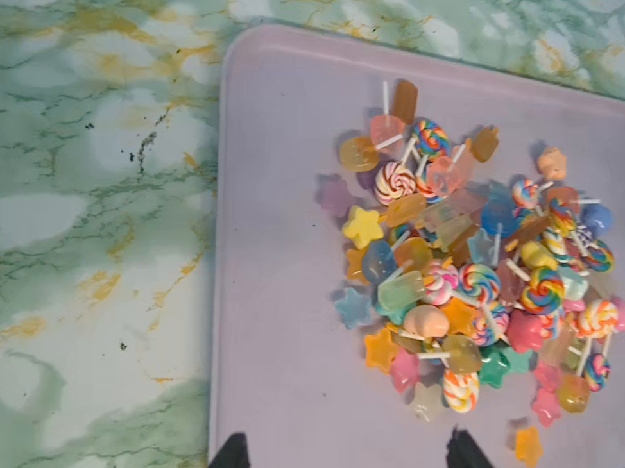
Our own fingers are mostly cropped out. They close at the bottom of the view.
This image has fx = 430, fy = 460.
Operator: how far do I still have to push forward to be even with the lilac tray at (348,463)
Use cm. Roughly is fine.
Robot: The lilac tray at (348,463) is 9 centimetres ahead.
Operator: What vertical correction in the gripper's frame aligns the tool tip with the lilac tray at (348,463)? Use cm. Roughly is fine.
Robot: It's 13 centimetres down.
